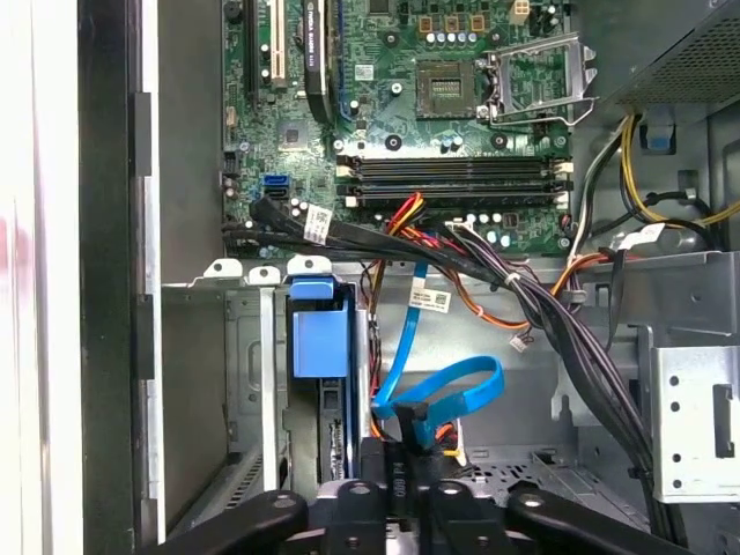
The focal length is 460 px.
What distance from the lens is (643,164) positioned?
336 mm

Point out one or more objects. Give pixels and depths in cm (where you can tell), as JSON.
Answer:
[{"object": "disk", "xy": [319, 332], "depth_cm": 18.3}, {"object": "blue wire", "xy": [472, 400]}]

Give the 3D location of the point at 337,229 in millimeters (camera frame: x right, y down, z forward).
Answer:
(-16, -29, 251)

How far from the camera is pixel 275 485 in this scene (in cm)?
18.4

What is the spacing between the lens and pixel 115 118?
0.546 feet

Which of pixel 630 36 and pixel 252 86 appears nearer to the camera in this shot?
pixel 630 36

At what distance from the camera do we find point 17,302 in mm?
344

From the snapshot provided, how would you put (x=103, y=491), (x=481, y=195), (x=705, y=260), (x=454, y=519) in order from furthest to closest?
1. (x=481, y=195)
2. (x=705, y=260)
3. (x=103, y=491)
4. (x=454, y=519)

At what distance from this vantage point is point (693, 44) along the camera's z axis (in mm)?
227

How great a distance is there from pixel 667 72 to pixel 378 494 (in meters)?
0.276

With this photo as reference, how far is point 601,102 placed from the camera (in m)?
0.297

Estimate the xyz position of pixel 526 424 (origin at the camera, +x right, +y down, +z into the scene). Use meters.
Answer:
(0.118, 0.106, 0.339)

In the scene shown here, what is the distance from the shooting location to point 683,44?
22.5 centimetres

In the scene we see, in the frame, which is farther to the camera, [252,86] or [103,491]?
[252,86]

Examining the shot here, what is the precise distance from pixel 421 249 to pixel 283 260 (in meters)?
0.117

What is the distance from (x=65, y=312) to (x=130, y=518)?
0.782 ft

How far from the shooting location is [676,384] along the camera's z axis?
7.00 inches

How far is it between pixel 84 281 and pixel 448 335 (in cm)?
24.1
